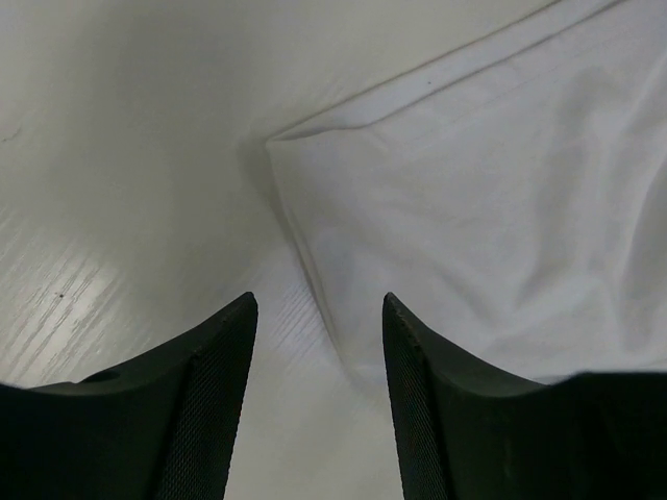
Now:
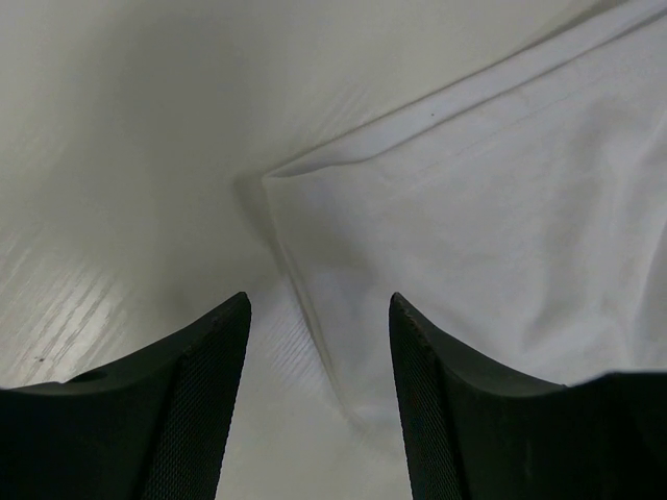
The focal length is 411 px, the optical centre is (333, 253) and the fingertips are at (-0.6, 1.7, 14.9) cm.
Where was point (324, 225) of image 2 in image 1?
[326, 188]
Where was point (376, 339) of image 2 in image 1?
[376, 301]
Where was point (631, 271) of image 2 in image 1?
[617, 234]
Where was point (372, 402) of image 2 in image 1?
[373, 362]
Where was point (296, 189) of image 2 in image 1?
[299, 153]
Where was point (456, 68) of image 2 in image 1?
[453, 38]
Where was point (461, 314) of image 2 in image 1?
[456, 274]
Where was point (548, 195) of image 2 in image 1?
[538, 161]
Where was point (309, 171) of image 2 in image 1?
[311, 135]
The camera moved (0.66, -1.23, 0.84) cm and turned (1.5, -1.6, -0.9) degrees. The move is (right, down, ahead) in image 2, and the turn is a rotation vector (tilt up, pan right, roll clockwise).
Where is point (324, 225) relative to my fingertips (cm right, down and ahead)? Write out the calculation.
Match in image 1: (326, 188)
Lens distortion: small
Corrected for the turn = (326, 188) rotated by (-1.5, 1.6, 0.9) degrees = (338, 199)
Parallax in y = 199 - 225 = -26 px
Pixels from centre = 199 - 253 = -54 px
Depth = (focal length * move down - pixels from centre * move ahead) / parallax = (411 * (-1.23) - (-54) * 0.84) / (-26) = (-505.53 - (-45.36)) / (-26) = -460.17 / (-26) = 17.7 cm
Right of the camera = (x - centre x) * depth / focal length = (324 - 333) * 17.7 / 411 = -0.4 cm
Down from the camera = (y - centre y) * depth / focal length = (225 - 253) * 17.7 / 411 = -1.2 cm
Offset = (right, down, depth) - fingertips = (-0.4, -1.2, 17.7) - (-0.6, 1.7, 14.9) = (0.2, -2.9, 2.8) cm
Between the fingers? no
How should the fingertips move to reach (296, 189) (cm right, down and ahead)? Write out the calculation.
Match in image 1: (299, 153)
Lens distortion: small
Corrected for the turn = (299, 153) rotated by (-1.5, 1.6, 0.9) degrees = (312, 164)
Parallax in y = 164 - 189 = -25 px
Pixels from centre = 164 - 253 = -89 px
Depth = (focal length * move down - pixels from centre * move ahead) / parallax = (411 * (-1.23) - (-89) * 0.84) / (-25) = (-505.53 - (-74.76)) / (-25) = -430.77 / (-25) = 17.2 cm
Right of the camera = (x - centre x) * depth / focal length = (296 - 333) * 17.2 / 411 = -1.5 cm
Down from the camera = (y - centre y) * depth / focal length = (189 - 253) * 17.2 / 411 = -2.7 cm
Offset = (right, down, depth) - fingertips = (-1.5, -2.7, 17.2) - (-0.6, 1.7, 14.9) = (-0.9, -4.4, 2.3) cm
Between the fingers? no
